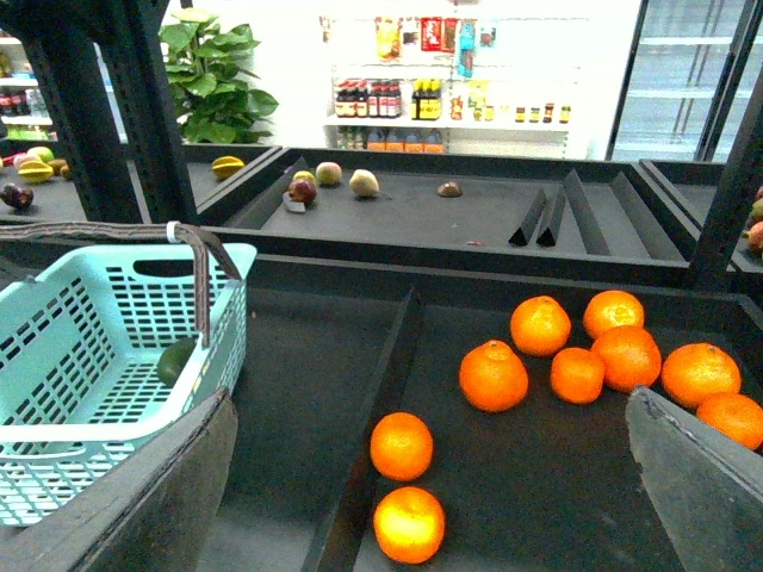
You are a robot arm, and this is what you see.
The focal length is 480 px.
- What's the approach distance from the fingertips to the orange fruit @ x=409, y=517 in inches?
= 8.9
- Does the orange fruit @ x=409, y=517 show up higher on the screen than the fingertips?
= no
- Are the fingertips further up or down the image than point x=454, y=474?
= up
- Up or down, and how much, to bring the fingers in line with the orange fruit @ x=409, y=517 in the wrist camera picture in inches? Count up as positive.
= -14.6
